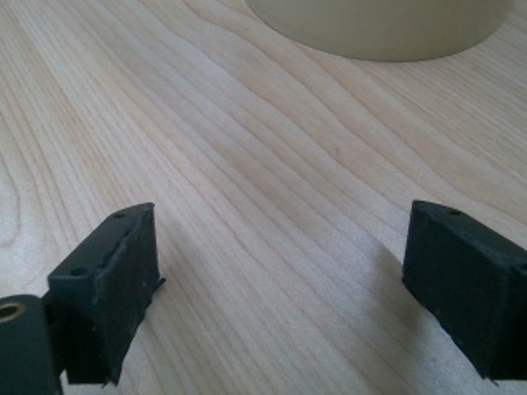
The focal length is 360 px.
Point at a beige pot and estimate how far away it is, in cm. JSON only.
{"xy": [377, 25], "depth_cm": 13.8}
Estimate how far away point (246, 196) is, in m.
0.117
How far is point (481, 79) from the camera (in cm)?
14.3
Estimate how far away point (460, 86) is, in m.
0.141
